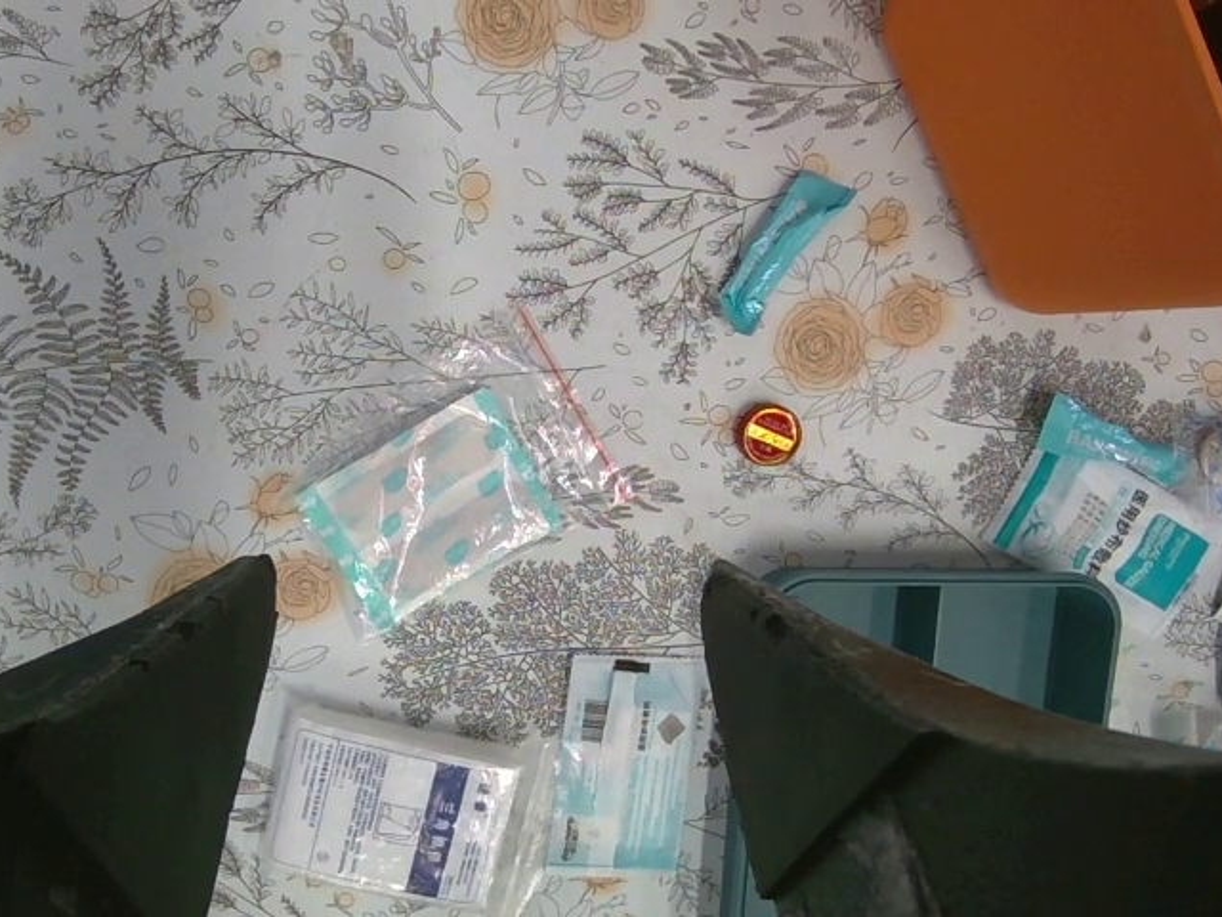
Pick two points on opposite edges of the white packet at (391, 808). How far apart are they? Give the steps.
Real size: about 11.9 cm
Opposite edges: (278, 789), (545, 836)
Size in the image = sqrt((545 - 278)^2 + (836 - 789)^2) = 271 px
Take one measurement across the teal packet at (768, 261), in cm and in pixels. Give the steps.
Real size: about 6.9 cm
Opposite edges: (727, 318), (830, 180)
Size in the image = sqrt((830 - 727)^2 + (318 - 180)^2) = 172 px
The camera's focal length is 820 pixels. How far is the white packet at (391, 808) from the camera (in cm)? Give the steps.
Depth = focal length * real size / size in the image = 820 * 11.9 / 271 = 36.0 cm
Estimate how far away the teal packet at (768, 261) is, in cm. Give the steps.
Depth = focal length * real size / size in the image = 820 * 6.9 / 172 = 32.9 cm
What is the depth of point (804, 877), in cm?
9.6
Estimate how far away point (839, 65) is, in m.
0.328
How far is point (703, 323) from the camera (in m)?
0.338
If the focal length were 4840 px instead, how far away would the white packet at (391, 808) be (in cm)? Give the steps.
Depth = focal length * real size / size in the image = 4840 * 11.9 / 271 = 212.5 cm
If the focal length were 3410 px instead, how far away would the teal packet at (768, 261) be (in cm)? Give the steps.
Depth = focal length * real size / size in the image = 3410 * 6.9 / 172 = 136.8 cm
